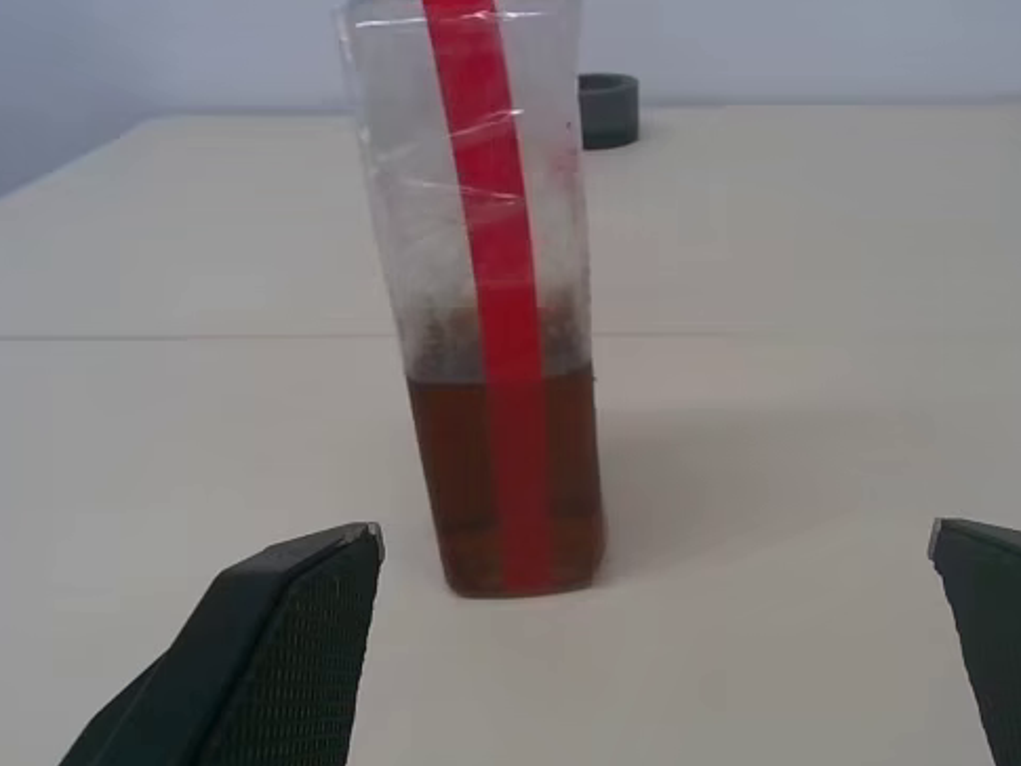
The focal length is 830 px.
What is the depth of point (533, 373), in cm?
18.6
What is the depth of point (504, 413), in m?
0.189
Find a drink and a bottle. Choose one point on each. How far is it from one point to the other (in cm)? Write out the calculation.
Drink: at (508, 476), depth ≈ 19.6 cm
Bottle: at (489, 285), depth ≈ 17.7 cm
Offset in the image plane ≈ 4.1 cm
Depth offset = 19.6 - 17.7 = 1.9 cm
Straight-line distance = sqrt(offset in the image plane^2 + depth offset^2) = sqrt(4.1^2 + 1.9^2) = 4.5 cm
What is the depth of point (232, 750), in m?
0.062
